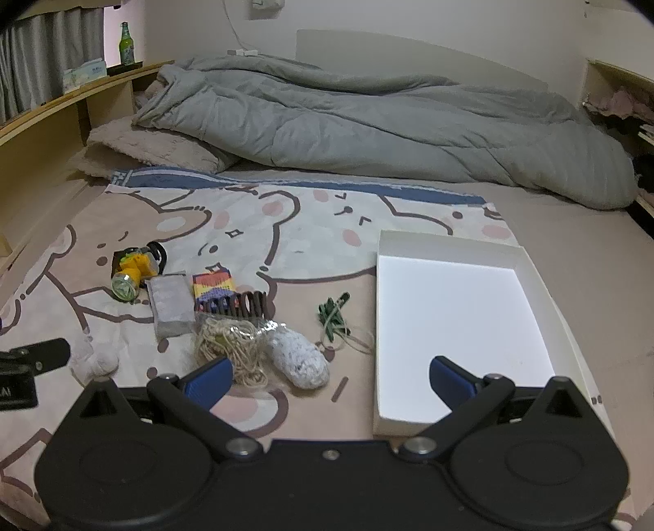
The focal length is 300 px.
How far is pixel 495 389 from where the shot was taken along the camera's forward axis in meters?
0.077

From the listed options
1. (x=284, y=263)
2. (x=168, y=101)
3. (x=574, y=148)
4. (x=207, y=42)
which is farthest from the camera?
(x=207, y=42)

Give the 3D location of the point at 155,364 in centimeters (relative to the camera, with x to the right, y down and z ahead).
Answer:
(-22.6, 10.2, 33.1)

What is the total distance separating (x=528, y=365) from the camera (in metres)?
0.352

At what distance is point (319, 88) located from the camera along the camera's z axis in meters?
0.887

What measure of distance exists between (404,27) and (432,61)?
7.46 inches

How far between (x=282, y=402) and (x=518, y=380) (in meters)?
0.301

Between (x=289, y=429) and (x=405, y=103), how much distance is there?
3.098 ft

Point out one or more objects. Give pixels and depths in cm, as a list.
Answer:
- empty white box lid [527,266]: 45.5 cm
- crumpled grey duvet [368,122]: 75.9 cm

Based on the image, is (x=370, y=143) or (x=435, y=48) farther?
(x=435, y=48)

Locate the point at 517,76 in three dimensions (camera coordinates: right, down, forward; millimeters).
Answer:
(835, -939, 952)

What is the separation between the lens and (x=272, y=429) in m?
0.291

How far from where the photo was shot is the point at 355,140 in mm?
748

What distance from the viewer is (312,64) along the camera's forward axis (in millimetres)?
1010

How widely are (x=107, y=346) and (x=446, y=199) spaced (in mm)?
739

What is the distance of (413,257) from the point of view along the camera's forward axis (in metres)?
0.509

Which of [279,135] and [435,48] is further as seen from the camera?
[435,48]

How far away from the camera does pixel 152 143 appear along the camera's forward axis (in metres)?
0.629
